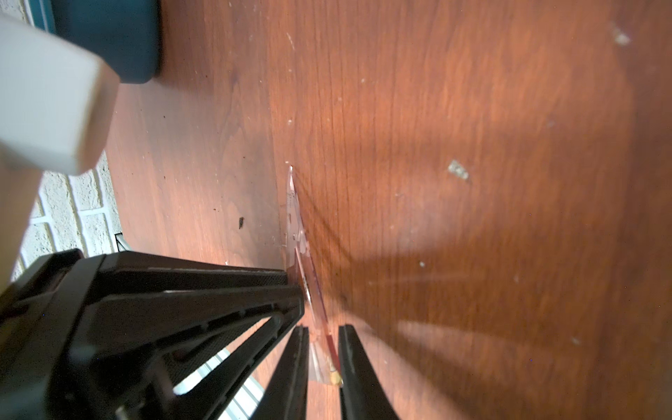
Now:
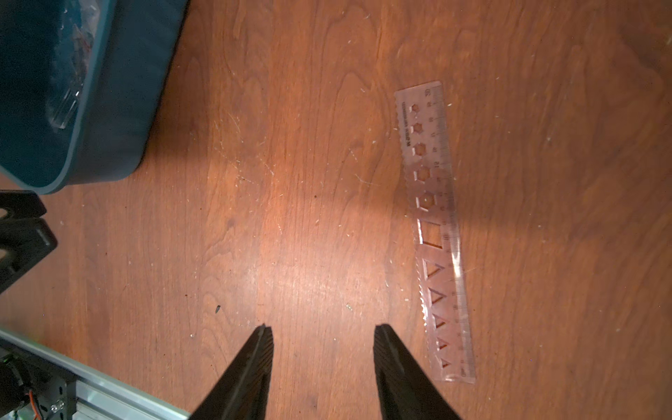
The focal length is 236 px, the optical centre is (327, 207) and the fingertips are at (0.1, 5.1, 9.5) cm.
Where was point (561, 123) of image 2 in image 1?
out of view
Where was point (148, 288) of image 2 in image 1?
[190, 208]
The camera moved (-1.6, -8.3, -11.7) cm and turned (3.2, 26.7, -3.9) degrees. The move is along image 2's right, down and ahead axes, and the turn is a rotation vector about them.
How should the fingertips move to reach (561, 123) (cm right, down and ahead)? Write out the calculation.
Same point in image 1: out of view, so can't triangulate
Depth by eye ≈ 15.1 cm
Right of the camera ≈ 15.0 cm
Down from the camera ≈ -5.0 cm
From the fingertips = (right, down, depth) - fingertips = (15.0, -5.0, 15.1) - (0.1, 5.1, 9.5) = (14.9, -10.1, 5.6) cm
Would closing now pinch that exact spot? no
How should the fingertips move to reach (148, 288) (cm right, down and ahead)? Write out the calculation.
Same point in image 1: (190, 208)
Lens distortion: small
Corrected for the turn = (190, 208) rotated by (-3.2, -26.7, 3.9) degrees = (-34, 206)
Parallax in x = -34 - 148 = -182 px
Pixels from centre = -34 - 327 = -361 px
Depth = (focal length · move right - pixels from centre · move ahead) / parallax = (236 · (-1.6) - (-361) · (-11.7)) / (-182) = (-377.6 - 4223.7) / (-182) = -4601.3 / (-182) = 25.3 cm
Right of the camera ≈ -19.2 cm
Down from the camera ≈ 8.1 cm
From the fingertips = (right, down, depth) - fingertips = (-19.2, 8.1, 25.3) - (0.1, 5.1, 9.5) = (-19.3, 3.0, 15.8) cm
Would closing now pinch that exact spot? no
